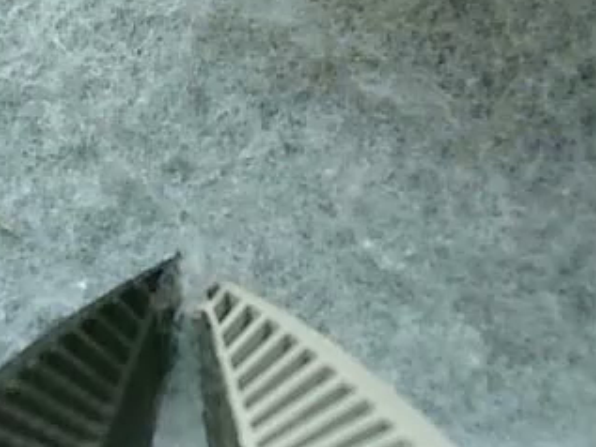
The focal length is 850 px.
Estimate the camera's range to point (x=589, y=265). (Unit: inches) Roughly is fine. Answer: roughly 5 in
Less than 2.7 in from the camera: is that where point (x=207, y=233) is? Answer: no
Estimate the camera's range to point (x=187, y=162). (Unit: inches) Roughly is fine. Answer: roughly 5 in
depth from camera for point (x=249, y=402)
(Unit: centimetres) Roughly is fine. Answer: roughly 10 cm
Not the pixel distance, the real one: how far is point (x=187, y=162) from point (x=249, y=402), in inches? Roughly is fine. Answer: roughly 2 in
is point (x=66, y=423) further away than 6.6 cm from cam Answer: yes
